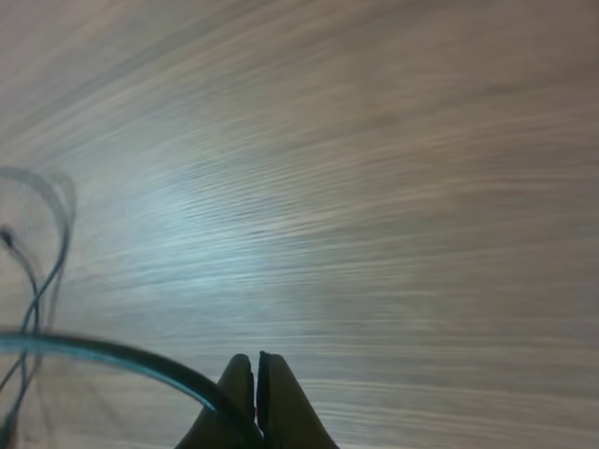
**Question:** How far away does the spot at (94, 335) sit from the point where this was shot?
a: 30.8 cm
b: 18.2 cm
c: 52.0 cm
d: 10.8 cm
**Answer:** a

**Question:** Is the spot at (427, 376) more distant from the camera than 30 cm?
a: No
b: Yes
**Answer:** a

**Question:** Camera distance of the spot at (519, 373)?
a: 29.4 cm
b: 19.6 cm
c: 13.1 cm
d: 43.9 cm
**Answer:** b

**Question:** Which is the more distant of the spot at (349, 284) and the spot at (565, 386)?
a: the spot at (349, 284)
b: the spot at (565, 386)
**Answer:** a

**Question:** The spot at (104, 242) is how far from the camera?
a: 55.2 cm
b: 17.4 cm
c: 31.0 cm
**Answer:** c

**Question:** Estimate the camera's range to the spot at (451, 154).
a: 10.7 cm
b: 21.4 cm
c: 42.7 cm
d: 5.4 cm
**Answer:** b

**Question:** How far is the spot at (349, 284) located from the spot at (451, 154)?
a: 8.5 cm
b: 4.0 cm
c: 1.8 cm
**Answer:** a

